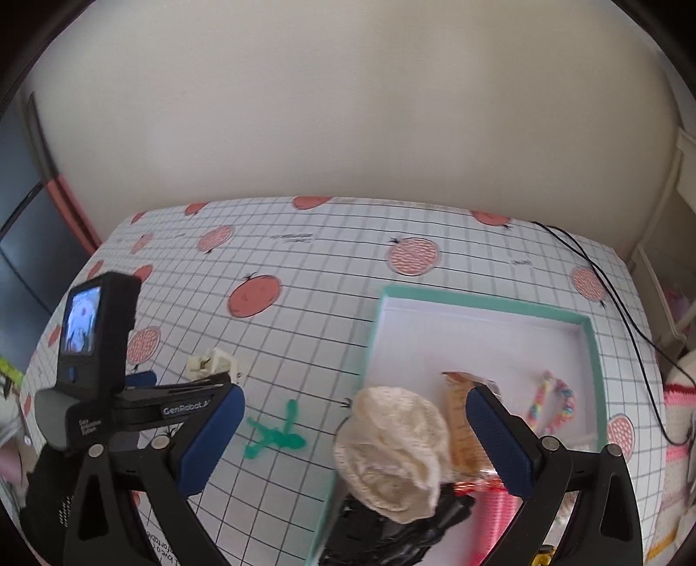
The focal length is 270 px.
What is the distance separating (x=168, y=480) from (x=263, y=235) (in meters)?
0.373

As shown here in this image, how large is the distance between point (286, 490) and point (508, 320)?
0.834 feet

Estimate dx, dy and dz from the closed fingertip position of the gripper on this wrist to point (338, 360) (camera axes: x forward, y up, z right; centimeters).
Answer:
(11.2, -1.3, -1.4)

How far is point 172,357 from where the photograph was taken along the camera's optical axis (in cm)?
26.2

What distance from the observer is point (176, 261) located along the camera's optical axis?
0.378 metres

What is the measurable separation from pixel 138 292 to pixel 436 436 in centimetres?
21.1

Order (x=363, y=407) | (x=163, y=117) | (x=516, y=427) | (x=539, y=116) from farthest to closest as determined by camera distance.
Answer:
(x=163, y=117), (x=539, y=116), (x=363, y=407), (x=516, y=427)

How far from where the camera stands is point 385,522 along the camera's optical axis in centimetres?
13.2

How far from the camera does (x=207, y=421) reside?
0.242 ft

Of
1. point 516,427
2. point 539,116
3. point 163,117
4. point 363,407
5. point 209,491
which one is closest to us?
point 516,427

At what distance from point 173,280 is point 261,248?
155 mm

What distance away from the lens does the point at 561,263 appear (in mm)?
280

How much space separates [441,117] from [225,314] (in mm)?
400

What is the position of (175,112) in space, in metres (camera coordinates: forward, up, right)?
(0.372, 0.425, -0.388)

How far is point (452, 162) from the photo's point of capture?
357mm

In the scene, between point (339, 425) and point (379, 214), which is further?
point (379, 214)

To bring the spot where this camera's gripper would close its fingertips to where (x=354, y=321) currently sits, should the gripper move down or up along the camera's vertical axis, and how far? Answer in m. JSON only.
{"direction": "up", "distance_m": 0.022}

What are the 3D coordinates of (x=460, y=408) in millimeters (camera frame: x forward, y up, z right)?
(166, -70, 74)

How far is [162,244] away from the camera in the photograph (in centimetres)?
42.3

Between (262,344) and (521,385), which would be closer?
(521,385)

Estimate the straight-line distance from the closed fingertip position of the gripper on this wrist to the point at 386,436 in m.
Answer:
0.034

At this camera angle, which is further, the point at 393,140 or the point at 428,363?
the point at 393,140

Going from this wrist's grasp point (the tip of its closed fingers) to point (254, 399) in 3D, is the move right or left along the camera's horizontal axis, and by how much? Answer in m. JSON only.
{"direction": "left", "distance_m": 0.091}

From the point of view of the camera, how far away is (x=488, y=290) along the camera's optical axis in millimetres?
269

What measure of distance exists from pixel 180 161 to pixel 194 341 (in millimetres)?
493

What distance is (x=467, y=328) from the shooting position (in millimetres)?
240

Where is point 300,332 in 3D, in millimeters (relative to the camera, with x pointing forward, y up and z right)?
(264, -26, -52)
